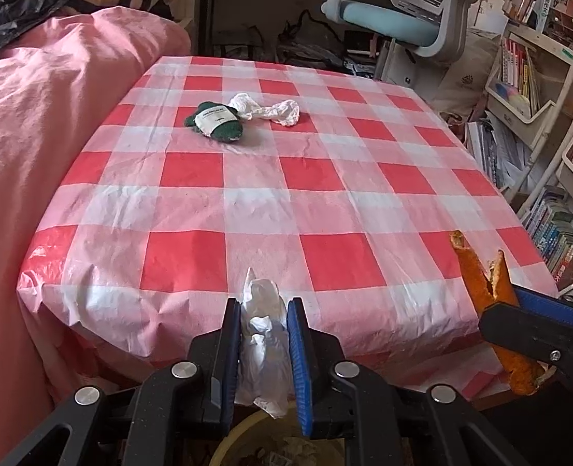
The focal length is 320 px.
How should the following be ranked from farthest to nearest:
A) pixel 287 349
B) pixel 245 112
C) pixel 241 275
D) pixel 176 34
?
pixel 176 34 → pixel 245 112 → pixel 241 275 → pixel 287 349

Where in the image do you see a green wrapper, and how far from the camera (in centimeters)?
[216,122], 30.4 centimeters

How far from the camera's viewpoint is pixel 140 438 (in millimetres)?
51

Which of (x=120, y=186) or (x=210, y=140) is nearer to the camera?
(x=120, y=186)

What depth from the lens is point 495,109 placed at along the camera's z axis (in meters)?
0.85

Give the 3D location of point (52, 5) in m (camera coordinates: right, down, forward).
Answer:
(-0.497, -0.501, 0.418)

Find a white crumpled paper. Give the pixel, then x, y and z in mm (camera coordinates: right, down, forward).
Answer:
(268,109), at (-20, -149, 366)

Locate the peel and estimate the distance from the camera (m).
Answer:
(478, 270), 0.120 m

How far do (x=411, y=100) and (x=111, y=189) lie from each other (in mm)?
504

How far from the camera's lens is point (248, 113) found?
35.0cm

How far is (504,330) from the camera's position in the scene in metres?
0.11

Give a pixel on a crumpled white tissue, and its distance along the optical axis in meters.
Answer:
(263, 342), 0.102 meters

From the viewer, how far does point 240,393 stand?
0.325 ft

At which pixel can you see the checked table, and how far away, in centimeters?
(289, 202), 26.7 centimeters

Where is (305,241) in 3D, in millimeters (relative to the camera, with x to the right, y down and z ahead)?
(15, 6, 240)

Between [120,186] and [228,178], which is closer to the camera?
[120,186]

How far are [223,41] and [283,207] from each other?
1.44 m

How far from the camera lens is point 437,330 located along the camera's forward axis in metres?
0.21

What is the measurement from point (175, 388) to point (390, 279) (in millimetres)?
189

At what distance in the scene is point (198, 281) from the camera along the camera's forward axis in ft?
0.64

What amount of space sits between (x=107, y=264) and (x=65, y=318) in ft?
0.16

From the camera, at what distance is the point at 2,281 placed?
15.5 centimetres
